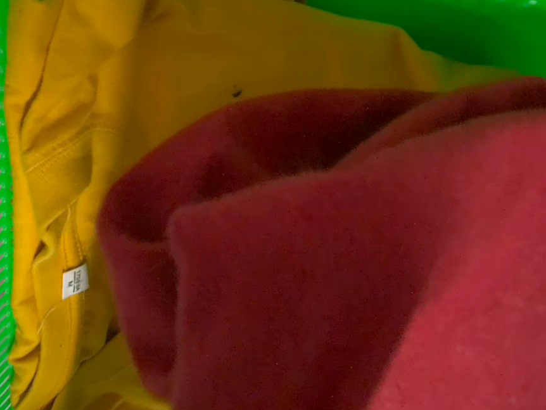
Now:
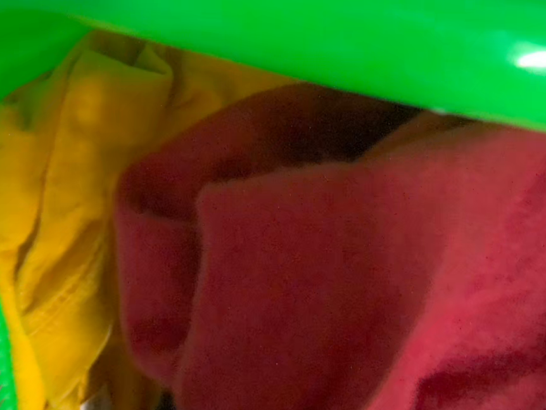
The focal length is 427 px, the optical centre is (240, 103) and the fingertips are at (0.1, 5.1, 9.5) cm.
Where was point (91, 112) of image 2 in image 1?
[86, 5]
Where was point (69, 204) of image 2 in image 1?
[65, 72]
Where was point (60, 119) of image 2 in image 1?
[64, 3]
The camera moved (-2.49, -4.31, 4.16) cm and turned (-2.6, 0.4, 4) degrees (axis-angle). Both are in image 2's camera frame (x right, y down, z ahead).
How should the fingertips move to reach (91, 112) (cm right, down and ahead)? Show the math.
In image 1: (86, 5)
Lens distortion: small, but non-square pixels can throw off triangulation
Estimated depth ≈ 11.7 cm
Right of the camera = (x − centre x) × depth ÷ focal length = (91 − 240) × 11.7 ÷ 427 = -4.1 cm
Down from the camera = (y − centre y) × depth ÷ focal length = (112 − 103) × 11.7 ÷ 427 = 0.2 cm
From the fingertips = (right, down, depth) − fingertips = (-4.1, 0.2, 11.7) − (0.1, 5.1, 9.5) = (-4.2, -4.9, 2.2) cm
Between the fingers? no
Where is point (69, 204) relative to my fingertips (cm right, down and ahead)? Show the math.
In image 1: (65, 72)
Lens distortion: small
With the camera's turn undone = (65, 72) rotated by (2.6, -0.4, -4) degrees = (58, 65)
Parallax in y = 65 − 204 = -139 px
Pixels from centre = 65 − 103 = -38 px
Depth = (focal length × move down − pixels from centre × move ahead) ÷ parallax = (427 × (-4.31) − (-38) × 4.16) ÷ (-139) = (-1840.37 − (-158.08)) ÷ (-139) = -1682.29 ÷ (-139) = 12.1 cm
Right of the camera ≈ -4.8 cm
Down from the camera ≈ 2.7 cm
From the fingertips = (right, down, depth) − fingertips = (-4.8, 2.7, 12.1) − (0.1, 5.1, 9.5) = (-4.9, -2.4, 2.6) cm
Between the fingers? no
